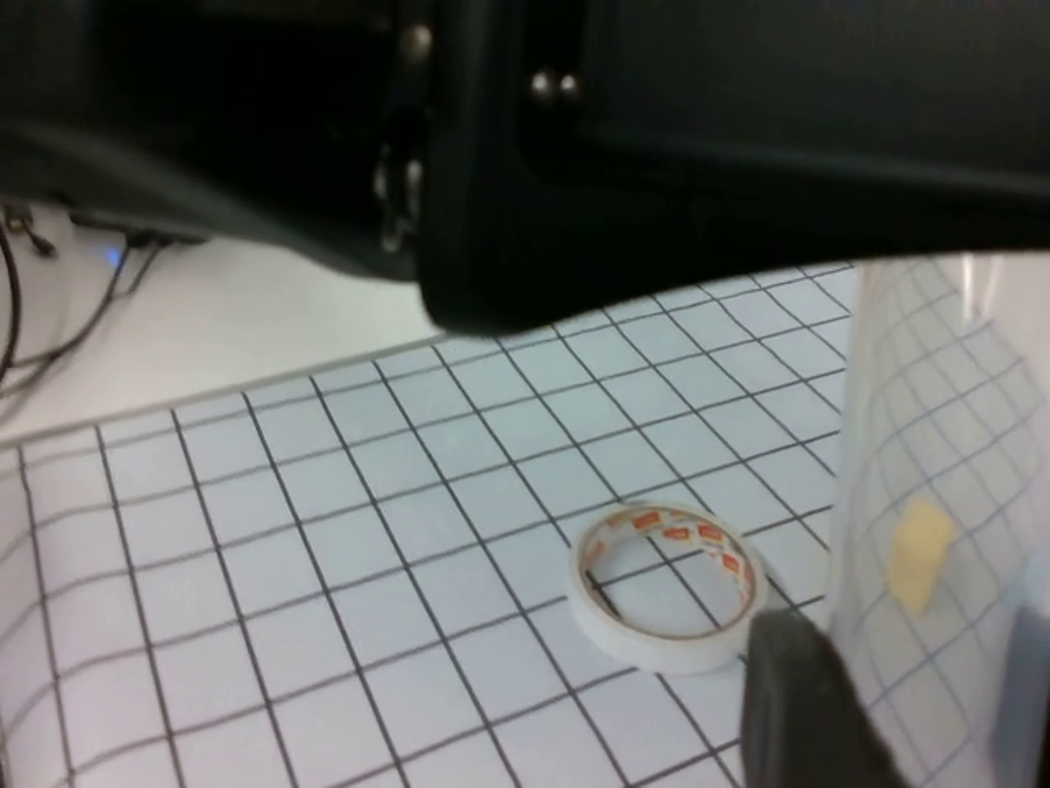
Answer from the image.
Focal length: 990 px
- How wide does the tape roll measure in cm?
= 8.9
